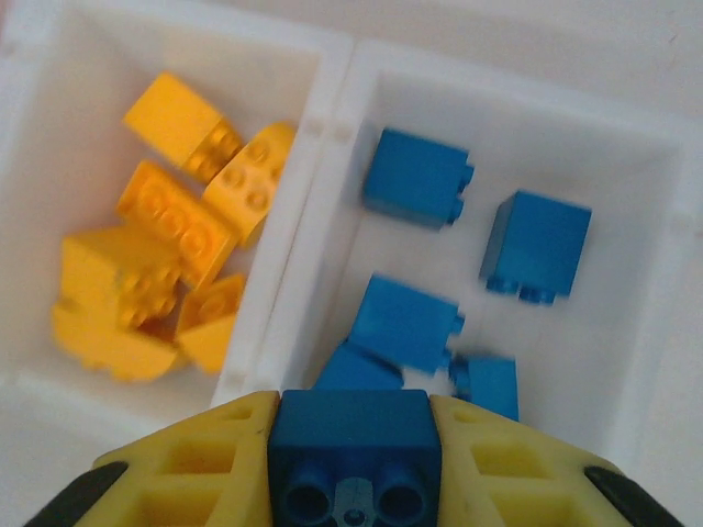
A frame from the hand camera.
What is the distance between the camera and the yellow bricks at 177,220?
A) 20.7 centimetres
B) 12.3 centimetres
A
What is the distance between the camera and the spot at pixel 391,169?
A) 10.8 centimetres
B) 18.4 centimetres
B
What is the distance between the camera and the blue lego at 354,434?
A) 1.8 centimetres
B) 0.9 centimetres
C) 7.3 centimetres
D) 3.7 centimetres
C
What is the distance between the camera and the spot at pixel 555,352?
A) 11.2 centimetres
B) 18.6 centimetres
B
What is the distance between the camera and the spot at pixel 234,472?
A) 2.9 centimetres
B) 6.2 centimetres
B
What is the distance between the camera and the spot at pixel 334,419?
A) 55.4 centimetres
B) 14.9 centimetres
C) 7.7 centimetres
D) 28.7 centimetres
C
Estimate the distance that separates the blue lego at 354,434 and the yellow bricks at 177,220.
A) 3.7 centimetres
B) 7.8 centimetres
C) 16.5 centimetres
C
